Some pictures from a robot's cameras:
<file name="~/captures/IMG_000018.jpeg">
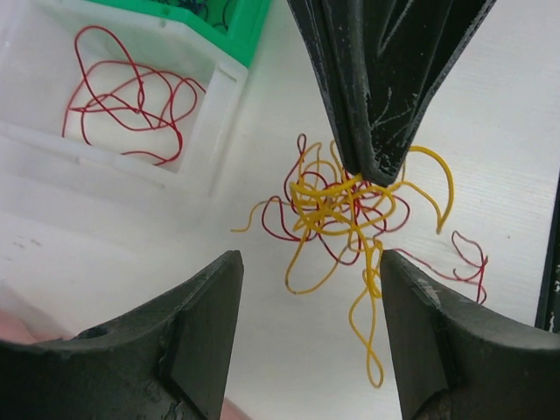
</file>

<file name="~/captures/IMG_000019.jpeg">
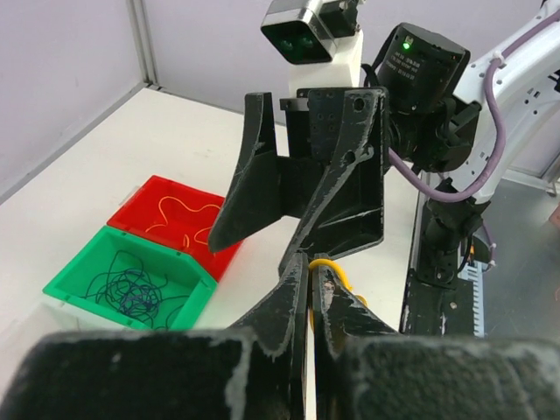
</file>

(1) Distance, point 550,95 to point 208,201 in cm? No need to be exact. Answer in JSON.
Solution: {"result_cm": 51}
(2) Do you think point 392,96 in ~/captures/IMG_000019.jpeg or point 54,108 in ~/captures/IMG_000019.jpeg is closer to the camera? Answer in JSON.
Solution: {"result": "point 392,96 in ~/captures/IMG_000019.jpeg"}
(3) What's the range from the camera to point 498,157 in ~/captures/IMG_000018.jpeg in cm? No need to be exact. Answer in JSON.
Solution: {"result_cm": 32}
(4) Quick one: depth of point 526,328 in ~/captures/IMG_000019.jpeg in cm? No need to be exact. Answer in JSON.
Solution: {"result_cm": 57}
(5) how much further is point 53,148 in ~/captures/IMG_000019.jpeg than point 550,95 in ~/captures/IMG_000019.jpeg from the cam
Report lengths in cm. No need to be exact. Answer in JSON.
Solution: {"result_cm": 36}
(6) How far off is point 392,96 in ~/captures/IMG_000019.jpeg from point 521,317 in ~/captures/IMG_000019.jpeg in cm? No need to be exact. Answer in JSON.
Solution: {"result_cm": 50}
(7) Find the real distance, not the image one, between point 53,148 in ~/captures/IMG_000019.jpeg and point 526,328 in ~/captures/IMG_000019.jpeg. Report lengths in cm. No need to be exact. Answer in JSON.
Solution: {"result_cm": 93}
